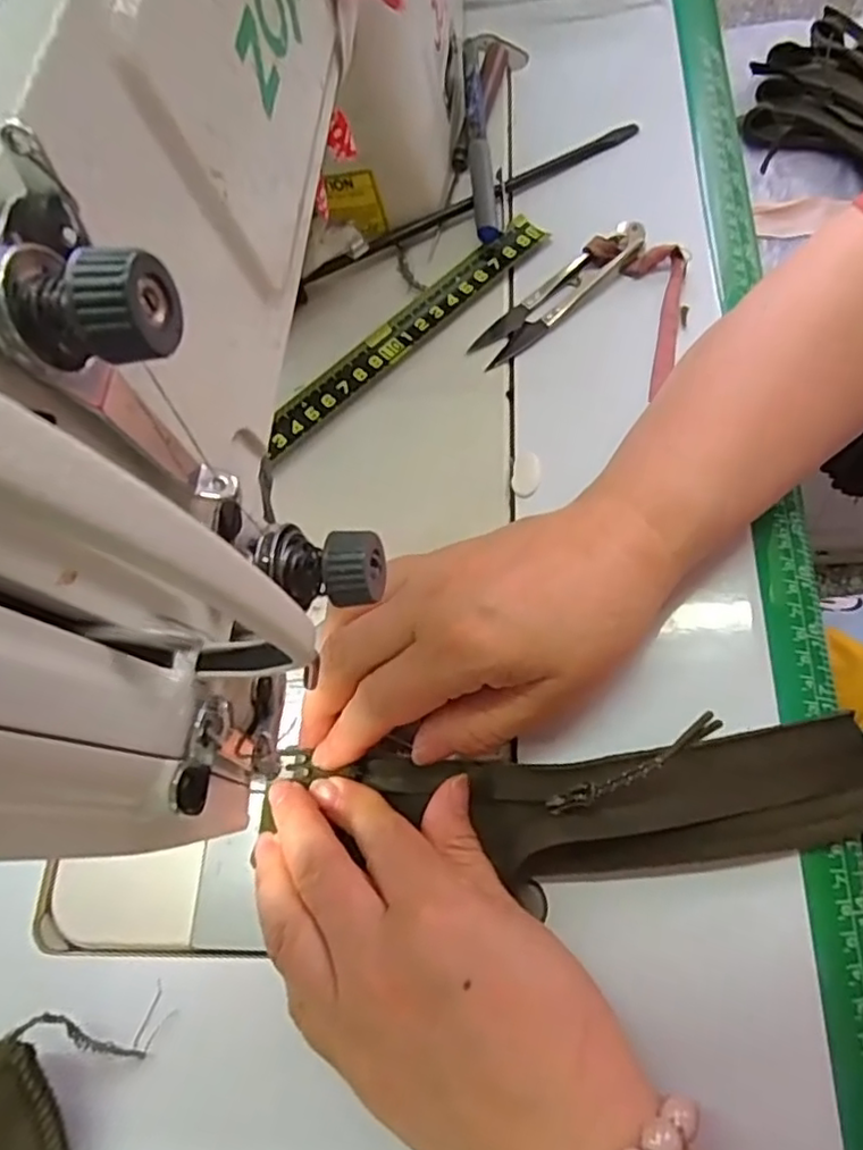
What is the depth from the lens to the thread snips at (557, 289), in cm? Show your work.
Edges: (487, 366), (644, 233)
Actual span parallel to the image plane ≈ 9.9 cm
Span in pixels = sqrt((644 - 487)^2 + (366 - 233)^2) = 206 px
Focal length ≈ 710 px
Distance from the camera = focal length * actual span / span in pixels = 710 * 9.9 / 206 = 34.1 cm
